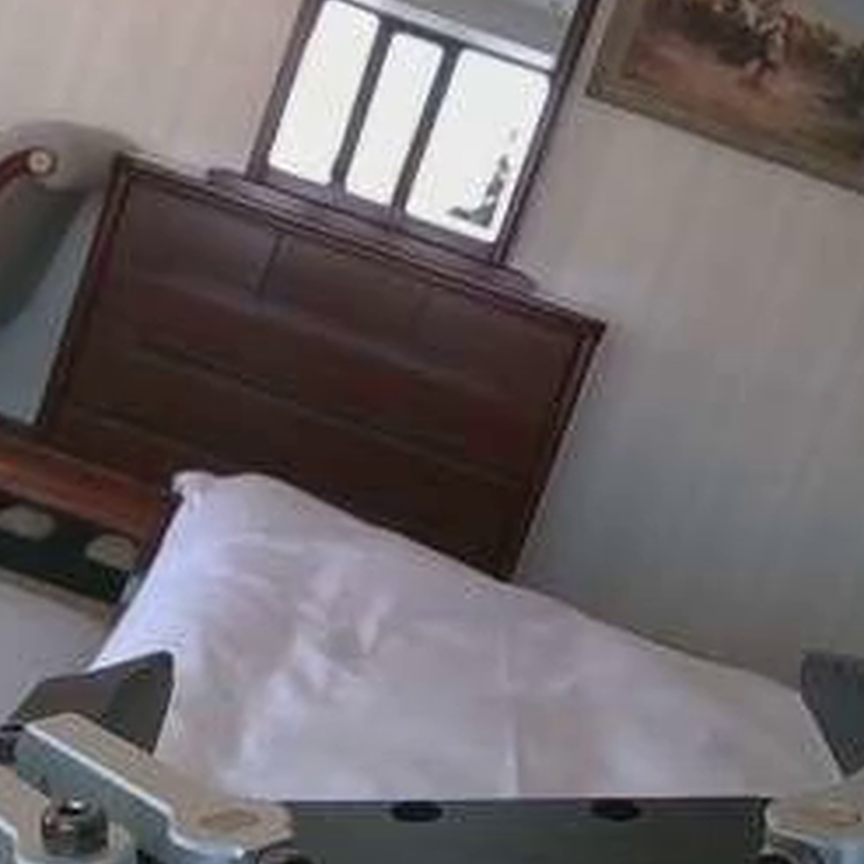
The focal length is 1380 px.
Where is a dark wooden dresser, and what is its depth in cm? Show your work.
Location: (250, 330)
Opposite edges: (79, 293), (554, 451)
Apparent size = √((554 - 79)² + (451 - 293)²) = 501 px
Physical size ≈ 113.6 cm
Depth = focal length · physical size / apparent size = 1380 · 113.6 / 501 = 312.9 cm
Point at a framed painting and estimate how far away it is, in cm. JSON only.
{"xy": [771, 29], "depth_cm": 349.4}
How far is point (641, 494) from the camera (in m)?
3.654
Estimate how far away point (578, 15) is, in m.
3.471
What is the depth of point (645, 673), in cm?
148.1
